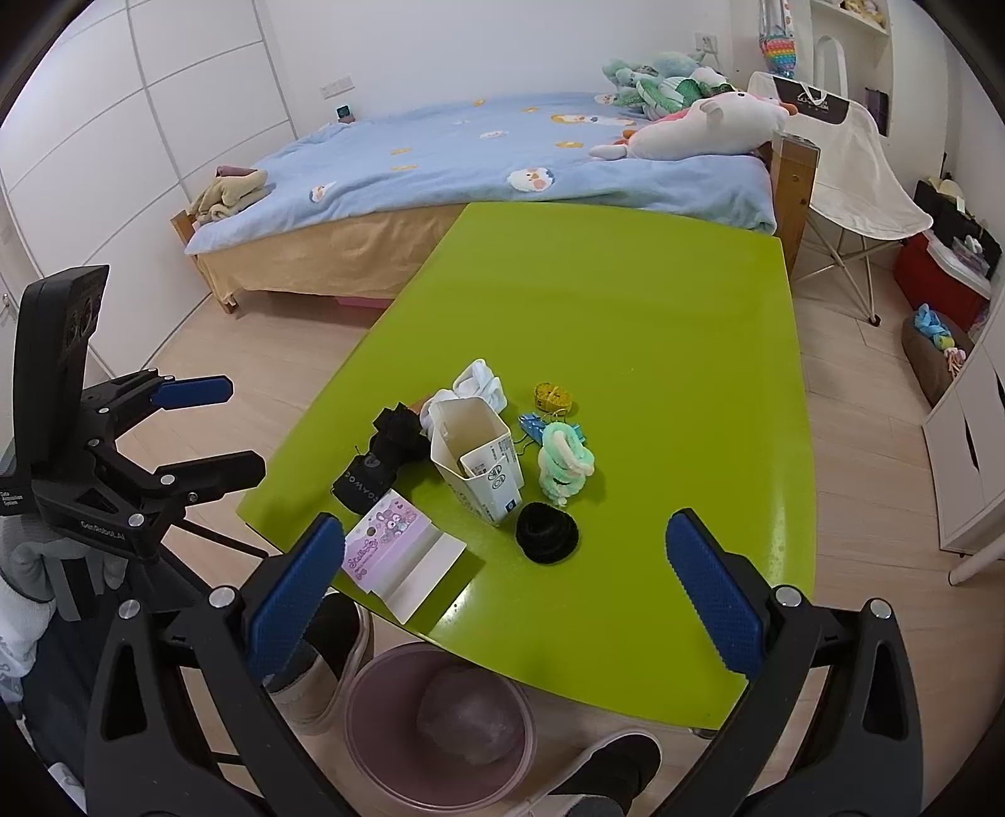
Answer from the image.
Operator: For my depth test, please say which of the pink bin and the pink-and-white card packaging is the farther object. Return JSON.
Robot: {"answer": "pink bin"}
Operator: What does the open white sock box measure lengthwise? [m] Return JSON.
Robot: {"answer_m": 0.087}
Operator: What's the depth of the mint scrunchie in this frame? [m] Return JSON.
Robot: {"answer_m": 0.230}
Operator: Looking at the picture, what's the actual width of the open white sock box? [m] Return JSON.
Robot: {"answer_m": 0.046}
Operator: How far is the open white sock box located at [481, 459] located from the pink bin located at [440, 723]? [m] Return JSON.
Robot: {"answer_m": 0.482}
